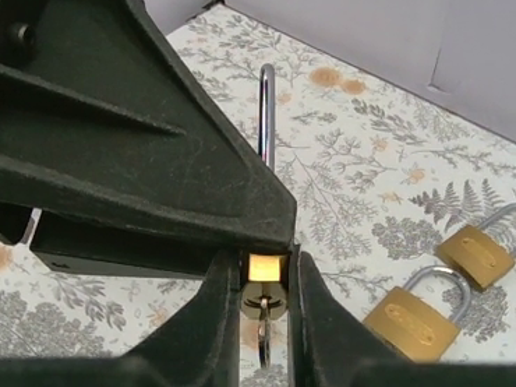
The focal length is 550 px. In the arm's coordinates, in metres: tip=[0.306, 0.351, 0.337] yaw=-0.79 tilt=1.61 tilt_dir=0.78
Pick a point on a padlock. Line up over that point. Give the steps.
Padlock: pixel (470, 250)
Going straight down, the gripper lands at: (268, 265)
Gap right in the image ≈ 0.164 m
Gap up in the image ≈ 0.218 m
Image right, in the arm's axes = (cos(yaw), sin(yaw)) = (cos(-0.79), sin(-0.79)) = (0.704, -0.710)
Image up, in the arm's axes = (-sin(yaw), cos(yaw)) = (0.710, 0.704)
Move = gap right × image right + gap up × image up = 0.164 × (0.704, -0.710) + 0.218 × (0.710, 0.704) = (0.270, 0.037) m
Goal = tip + move = (0.306, 0.351) + (0.270, 0.037) = (0.576, 0.388) m
Distance to move = √(0.270² + 0.037²) = 0.273 m
Lined up already (within 0.02 m)? 0.273 ≥ 0.02, so no
